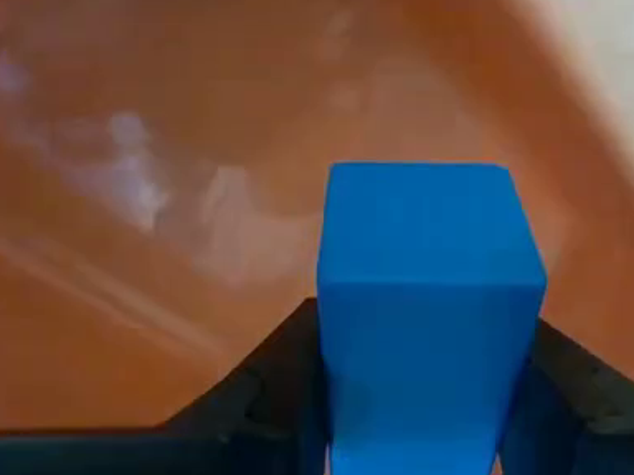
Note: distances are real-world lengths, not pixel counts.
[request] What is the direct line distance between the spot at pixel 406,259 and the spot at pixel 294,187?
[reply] Straight line: 9.2 cm.
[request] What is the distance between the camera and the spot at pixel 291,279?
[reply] The camera is 17.4 cm from the spot at pixel 291,279.
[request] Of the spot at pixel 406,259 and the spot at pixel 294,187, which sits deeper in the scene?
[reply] The spot at pixel 294,187 lies farther out.
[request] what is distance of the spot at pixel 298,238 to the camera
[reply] It's 16.7 cm away.
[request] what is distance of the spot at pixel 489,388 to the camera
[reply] The camera is 7.9 cm from the spot at pixel 489,388.
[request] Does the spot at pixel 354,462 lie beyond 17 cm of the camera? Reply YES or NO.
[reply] NO
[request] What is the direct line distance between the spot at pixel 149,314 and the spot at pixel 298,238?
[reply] My estimate is 5.2 cm.
